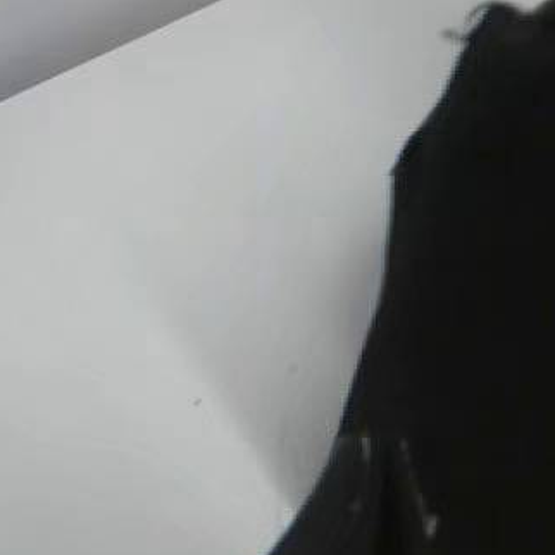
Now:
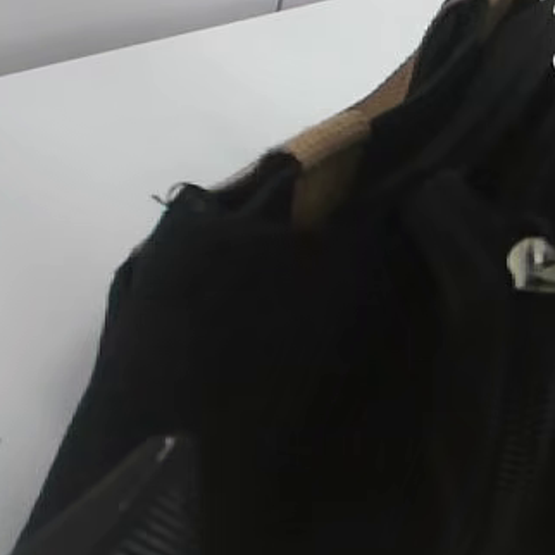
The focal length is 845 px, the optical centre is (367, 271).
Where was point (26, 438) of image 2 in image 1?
[317, 362]
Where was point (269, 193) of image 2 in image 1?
out of view
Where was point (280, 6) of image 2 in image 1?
out of view
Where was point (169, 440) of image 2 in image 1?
on the gripper
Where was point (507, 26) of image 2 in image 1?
out of view
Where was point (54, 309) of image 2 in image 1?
[324, 220]
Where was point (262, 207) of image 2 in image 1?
out of view
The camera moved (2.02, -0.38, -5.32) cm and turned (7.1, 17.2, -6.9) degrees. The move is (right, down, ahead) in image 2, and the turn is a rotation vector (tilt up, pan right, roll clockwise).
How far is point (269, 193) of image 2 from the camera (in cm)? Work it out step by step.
In image 1: out of view, so can't triangulate
Depth by eye: about 18.4 cm
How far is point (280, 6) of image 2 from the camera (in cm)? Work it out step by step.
In image 1: out of view, so can't triangulate
Depth by eye: about 60.7 cm
